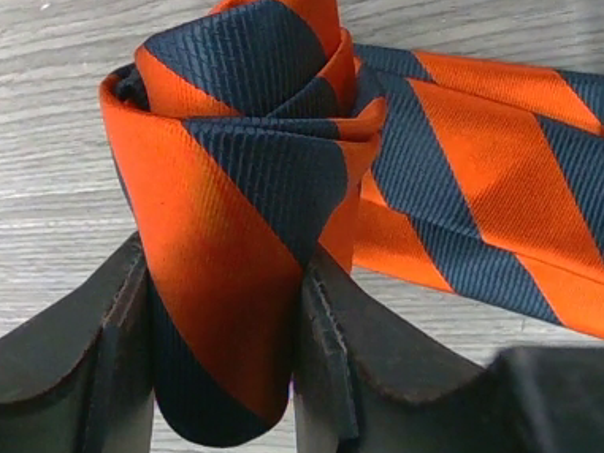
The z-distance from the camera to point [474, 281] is 18.5 cm.
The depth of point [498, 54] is 17.6 cm.
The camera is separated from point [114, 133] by 11.2 cm.
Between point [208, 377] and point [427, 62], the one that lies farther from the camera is point [427, 62].
